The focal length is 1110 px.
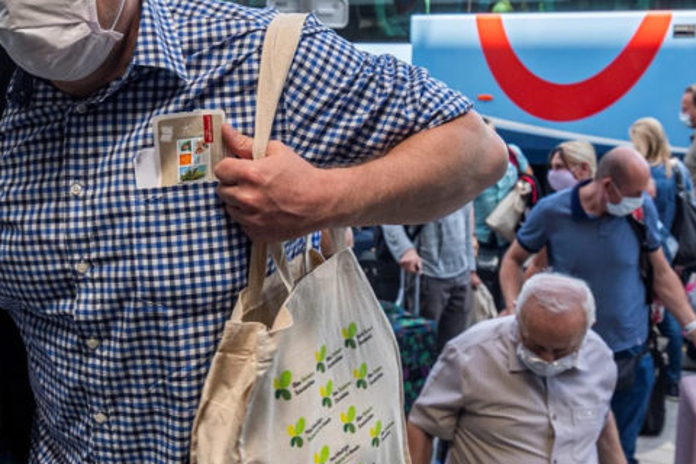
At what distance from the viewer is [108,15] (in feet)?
4.84

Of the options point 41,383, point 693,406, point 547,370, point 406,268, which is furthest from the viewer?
point 406,268

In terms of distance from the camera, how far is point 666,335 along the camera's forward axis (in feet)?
21.0

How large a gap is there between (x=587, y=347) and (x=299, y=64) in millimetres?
2307

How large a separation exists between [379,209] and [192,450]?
389mm

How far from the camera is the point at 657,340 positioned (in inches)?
250

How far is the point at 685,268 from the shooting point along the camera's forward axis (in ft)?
23.8

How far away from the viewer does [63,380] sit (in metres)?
1.52

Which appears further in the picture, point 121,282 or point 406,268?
point 406,268

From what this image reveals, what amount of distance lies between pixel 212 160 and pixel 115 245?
175mm

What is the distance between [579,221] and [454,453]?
2080 millimetres

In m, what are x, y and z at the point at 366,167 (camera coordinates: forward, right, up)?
(1.42, 0.02, 0.08)

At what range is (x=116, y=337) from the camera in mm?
1441

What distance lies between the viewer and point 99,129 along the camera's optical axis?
1492mm

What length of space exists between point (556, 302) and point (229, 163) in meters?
2.17

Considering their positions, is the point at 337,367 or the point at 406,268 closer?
the point at 337,367

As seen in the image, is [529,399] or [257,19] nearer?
[257,19]

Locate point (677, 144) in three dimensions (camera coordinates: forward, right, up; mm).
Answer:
(10896, 3171, 852)

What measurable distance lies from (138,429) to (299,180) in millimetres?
410

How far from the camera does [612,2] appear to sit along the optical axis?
11.3 meters

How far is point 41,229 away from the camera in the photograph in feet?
4.85

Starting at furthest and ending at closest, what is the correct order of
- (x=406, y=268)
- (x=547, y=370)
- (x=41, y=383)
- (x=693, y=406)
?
(x=406, y=268), (x=693, y=406), (x=547, y=370), (x=41, y=383)

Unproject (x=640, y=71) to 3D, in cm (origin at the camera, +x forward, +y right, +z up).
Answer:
(1114, 288, 159)
